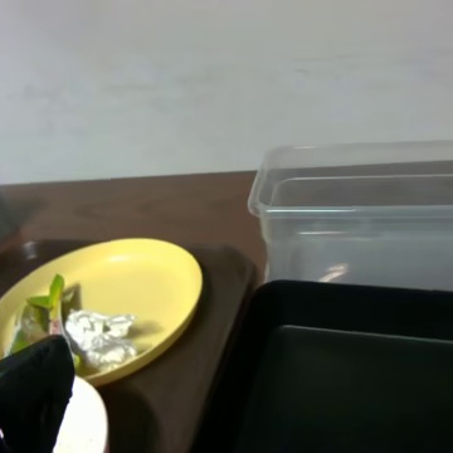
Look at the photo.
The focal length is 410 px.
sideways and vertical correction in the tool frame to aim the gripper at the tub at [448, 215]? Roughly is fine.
13 cm right, then 4 cm down

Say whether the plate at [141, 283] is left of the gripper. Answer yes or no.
yes

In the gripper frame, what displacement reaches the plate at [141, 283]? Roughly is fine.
12 cm left, then 14 cm down, then 26 cm forward

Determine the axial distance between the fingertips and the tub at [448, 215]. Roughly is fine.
20 cm

